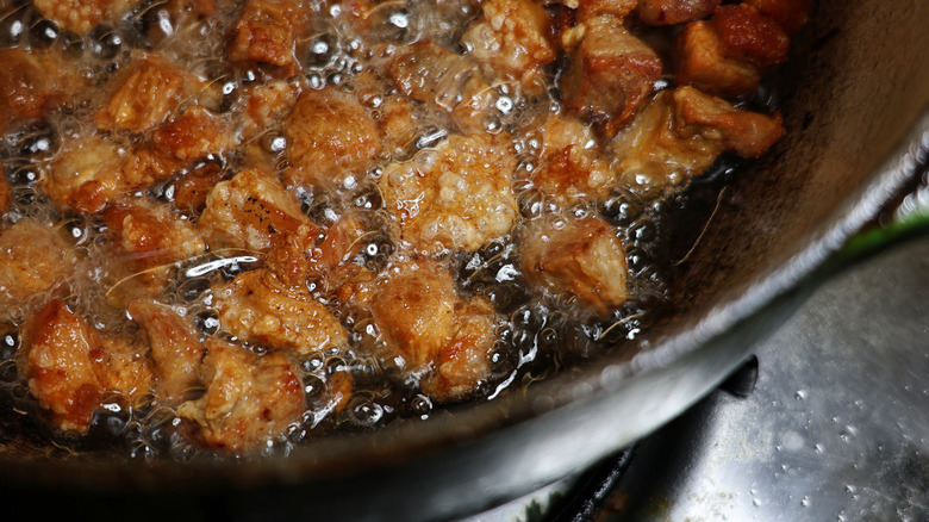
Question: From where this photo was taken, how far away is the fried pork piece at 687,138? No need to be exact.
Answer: 0.29 metres

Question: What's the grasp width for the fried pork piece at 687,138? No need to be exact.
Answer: 0.02 metres

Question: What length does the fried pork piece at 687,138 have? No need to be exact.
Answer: 0.04 metres

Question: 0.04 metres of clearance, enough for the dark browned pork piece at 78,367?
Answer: yep

